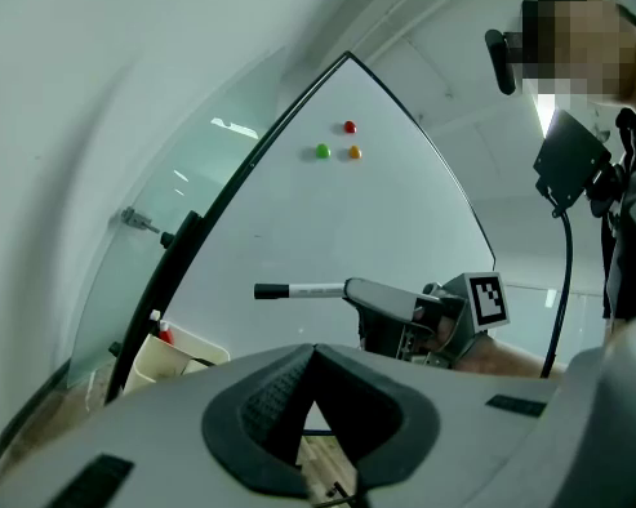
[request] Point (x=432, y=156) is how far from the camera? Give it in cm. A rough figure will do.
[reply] I'd estimate 53 centimeters.
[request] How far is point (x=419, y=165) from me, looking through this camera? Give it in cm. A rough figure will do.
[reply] Estimated at 49 centimeters.
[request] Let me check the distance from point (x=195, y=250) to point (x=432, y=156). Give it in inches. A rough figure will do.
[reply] My estimate is 27 inches.
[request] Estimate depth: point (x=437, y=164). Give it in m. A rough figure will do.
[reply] I'd estimate 0.54 meters.
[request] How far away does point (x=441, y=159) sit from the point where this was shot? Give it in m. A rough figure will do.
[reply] About 0.55 meters from the camera.
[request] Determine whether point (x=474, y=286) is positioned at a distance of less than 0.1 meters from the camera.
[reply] no
